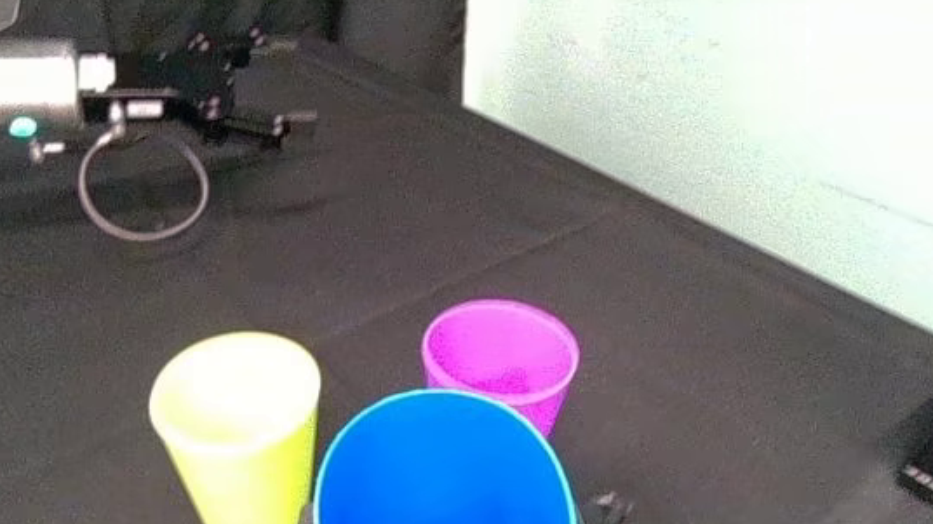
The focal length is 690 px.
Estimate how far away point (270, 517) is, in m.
0.274
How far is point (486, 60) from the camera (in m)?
1.055
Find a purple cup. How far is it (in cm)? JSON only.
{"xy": [498, 349], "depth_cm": 32.2}
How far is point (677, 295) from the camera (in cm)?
45.8
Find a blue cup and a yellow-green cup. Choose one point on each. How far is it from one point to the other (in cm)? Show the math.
Blue cup: at (444, 505), depth ~ 18.9 cm
Yellow-green cup: at (235, 401), depth ~ 28.5 cm
Gap in the image plane ~ 8.2 cm
Depth gap = 28.5 - 18.9 = 9.6 cm
Straight-line distance = sqrt(gap in the image plane**2 + depth gap**2) = sqrt(8.2**2 + 9.6**2) = 12.6 cm
